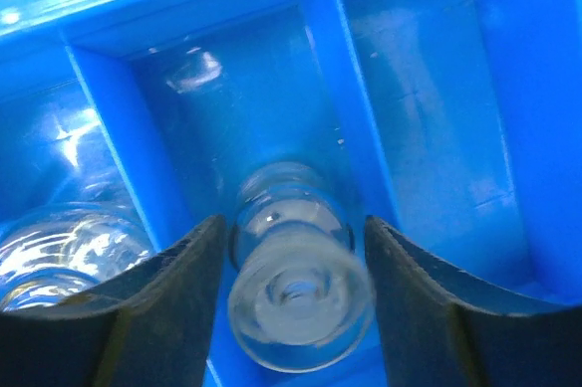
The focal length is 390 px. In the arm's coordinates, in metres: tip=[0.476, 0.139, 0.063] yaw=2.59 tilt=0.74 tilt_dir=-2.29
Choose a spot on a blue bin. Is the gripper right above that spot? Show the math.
Blue bin: at (435, 69)
Going straight down, the gripper lands at: (294, 224)
Offset right in the image ≈ 0.076 m
Offset up in the image ≈ 0.063 m
Image right, in the arm's axes = (cos(yaw), sin(yaw)) = (cos(2.59), sin(2.59)) = (-0.852, 0.524)
Image up, in the arm's axes = (-sin(yaw), cos(yaw)) = (-0.524, -0.852)
Move = offset right * image right + offset up * image up = 0.076 * (-0.852, 0.524) + 0.063 * (-0.524, -0.852) = (-0.098, -0.014) m
New position = tip + move = (0.476, 0.139) + (-0.098, -0.014) = (0.378, 0.125) m
Distance to move = sqrt((-0.098)^2 + (-0.014)^2) = 0.099 m
Lined up (within 0.02 m)? 0.099 >= 0.02, so no
